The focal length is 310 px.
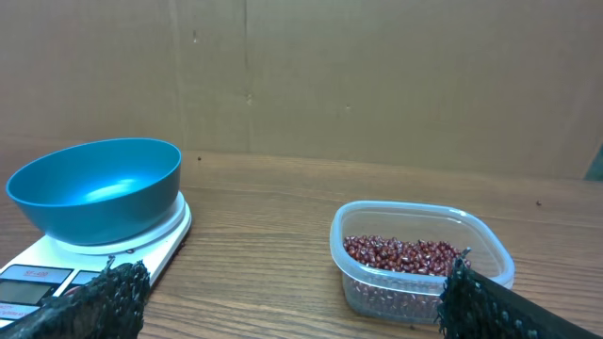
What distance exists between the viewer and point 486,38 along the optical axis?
1.647ft

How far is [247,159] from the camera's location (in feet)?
2.019

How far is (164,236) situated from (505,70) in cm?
58.9

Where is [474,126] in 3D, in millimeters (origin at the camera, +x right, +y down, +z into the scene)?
(326, -77, 566)

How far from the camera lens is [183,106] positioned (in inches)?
24.35

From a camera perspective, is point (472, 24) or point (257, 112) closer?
point (472, 24)

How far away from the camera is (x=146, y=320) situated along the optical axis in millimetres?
284

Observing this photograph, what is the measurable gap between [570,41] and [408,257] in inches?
18.82

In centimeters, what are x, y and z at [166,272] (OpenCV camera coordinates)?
(-14.7, 11.6, 33.7)

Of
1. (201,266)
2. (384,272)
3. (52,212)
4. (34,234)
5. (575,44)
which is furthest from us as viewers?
(575,44)

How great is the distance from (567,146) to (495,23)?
0.274 metres

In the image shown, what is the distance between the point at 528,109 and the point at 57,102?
0.934 metres

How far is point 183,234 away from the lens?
370mm

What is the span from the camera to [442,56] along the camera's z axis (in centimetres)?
52.2

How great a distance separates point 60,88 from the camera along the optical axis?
24.97 inches

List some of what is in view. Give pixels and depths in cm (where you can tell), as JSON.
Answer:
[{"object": "clear tub", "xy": [425, 282]}, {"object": "brown cardboard wall", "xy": [378, 76], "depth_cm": 54.9}, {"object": "empty blue bowl", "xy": [94, 188], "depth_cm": 39.5}]

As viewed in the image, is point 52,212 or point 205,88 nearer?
point 52,212

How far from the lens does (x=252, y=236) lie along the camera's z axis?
1.310ft
